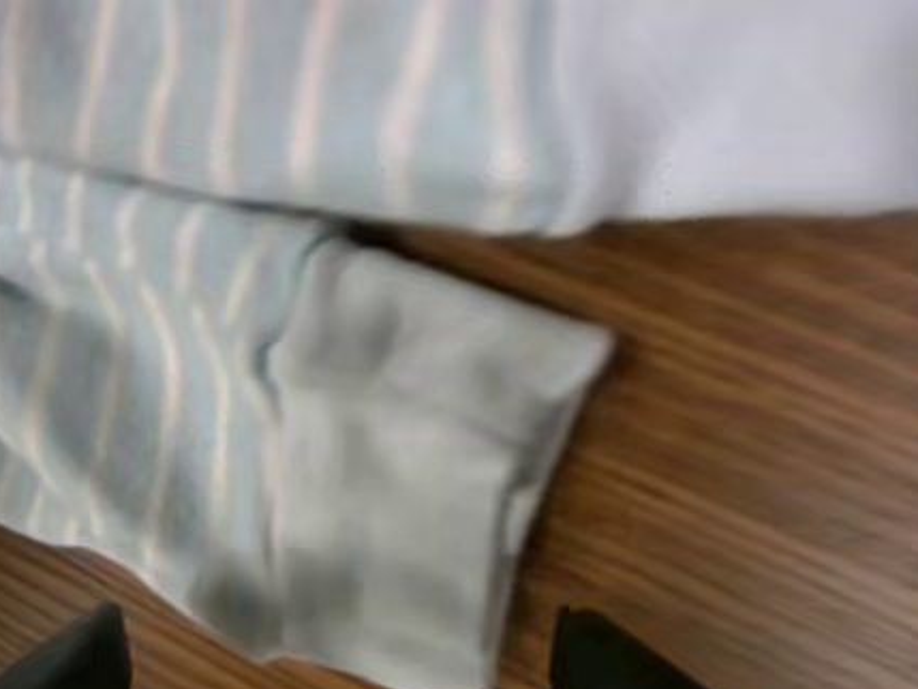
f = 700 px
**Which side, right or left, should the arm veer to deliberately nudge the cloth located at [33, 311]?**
Left.

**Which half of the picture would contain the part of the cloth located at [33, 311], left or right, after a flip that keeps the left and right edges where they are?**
Left.

